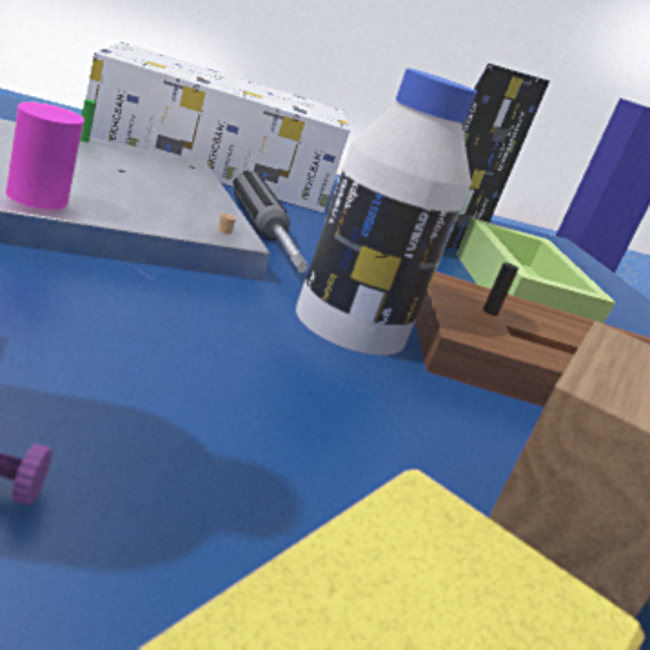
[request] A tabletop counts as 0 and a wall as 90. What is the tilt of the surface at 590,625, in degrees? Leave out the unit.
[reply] 0
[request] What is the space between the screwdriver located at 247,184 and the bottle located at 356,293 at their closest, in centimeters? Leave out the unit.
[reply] 1
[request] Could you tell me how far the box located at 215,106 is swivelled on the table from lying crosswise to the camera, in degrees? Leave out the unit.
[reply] 2
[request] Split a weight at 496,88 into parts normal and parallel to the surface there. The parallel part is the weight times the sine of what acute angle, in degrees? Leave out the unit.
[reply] 90
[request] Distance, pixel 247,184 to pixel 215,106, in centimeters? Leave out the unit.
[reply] 6
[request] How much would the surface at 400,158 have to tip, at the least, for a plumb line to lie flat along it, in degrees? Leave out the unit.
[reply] 30
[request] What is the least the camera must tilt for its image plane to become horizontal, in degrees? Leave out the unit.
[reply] 67
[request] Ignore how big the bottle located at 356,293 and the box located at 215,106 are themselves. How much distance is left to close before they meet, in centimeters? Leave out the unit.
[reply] 14
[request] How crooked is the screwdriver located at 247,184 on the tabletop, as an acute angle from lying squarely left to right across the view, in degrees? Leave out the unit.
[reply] 72
